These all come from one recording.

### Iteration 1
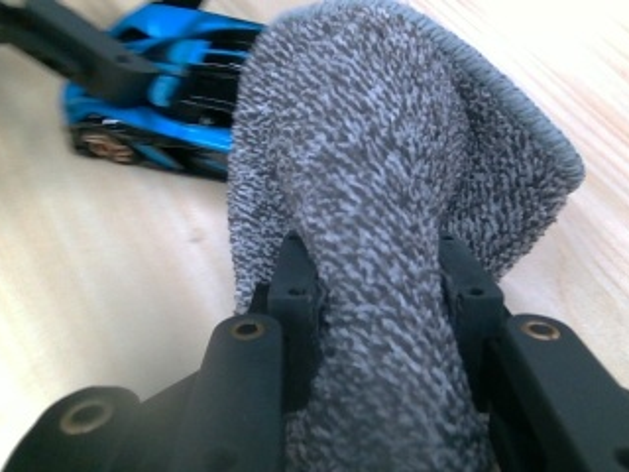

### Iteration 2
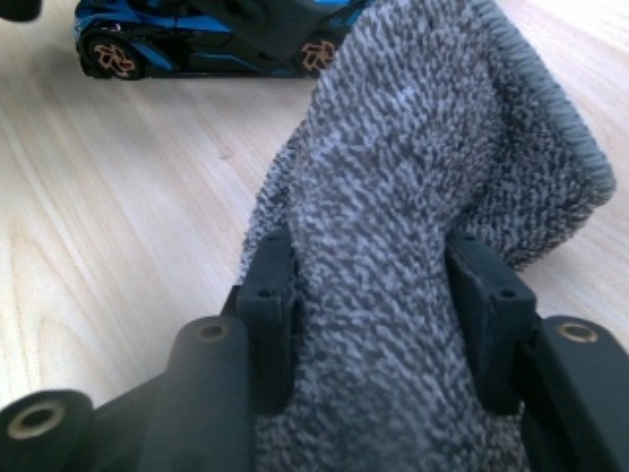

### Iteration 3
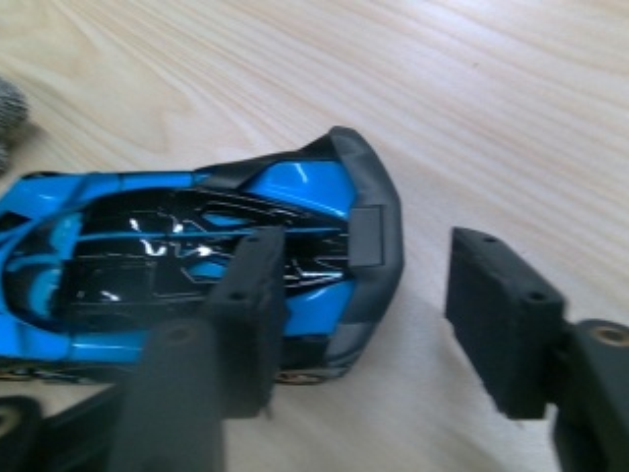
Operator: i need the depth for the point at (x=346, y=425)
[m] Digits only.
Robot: 0.12
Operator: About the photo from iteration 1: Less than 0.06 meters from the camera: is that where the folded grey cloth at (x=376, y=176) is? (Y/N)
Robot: N
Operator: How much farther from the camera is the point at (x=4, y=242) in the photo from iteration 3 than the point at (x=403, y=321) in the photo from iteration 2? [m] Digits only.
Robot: 0.06
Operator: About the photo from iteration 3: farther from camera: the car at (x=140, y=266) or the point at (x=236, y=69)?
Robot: point at (x=236, y=69)
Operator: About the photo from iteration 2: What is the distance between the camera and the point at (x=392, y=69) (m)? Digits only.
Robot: 0.09
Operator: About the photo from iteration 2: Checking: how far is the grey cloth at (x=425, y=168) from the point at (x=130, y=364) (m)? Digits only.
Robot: 0.10
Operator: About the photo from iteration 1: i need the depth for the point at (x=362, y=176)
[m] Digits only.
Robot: 0.08
